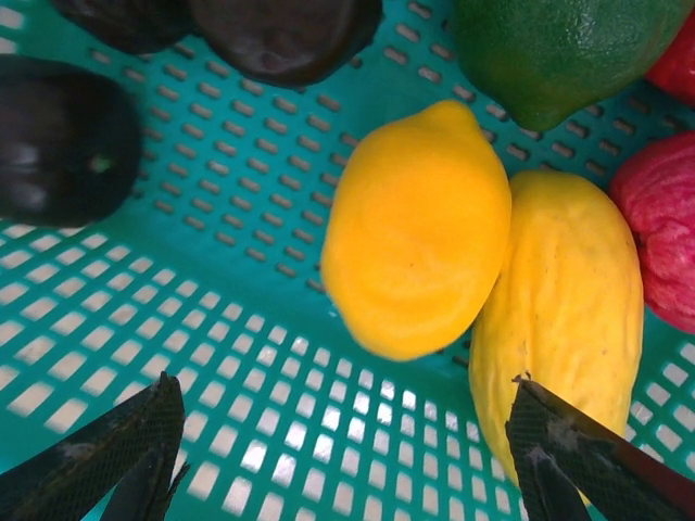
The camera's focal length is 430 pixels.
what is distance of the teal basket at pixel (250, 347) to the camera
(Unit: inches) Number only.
6.6
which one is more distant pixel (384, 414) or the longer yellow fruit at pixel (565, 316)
pixel (384, 414)
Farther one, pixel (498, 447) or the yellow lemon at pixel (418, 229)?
pixel (498, 447)
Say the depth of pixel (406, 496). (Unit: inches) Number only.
5.8
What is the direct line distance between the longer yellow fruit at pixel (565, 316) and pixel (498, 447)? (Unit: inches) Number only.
2.2
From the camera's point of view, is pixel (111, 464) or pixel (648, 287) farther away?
pixel (648, 287)
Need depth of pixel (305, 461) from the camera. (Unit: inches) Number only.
5.5
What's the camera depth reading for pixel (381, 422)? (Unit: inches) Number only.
6.6
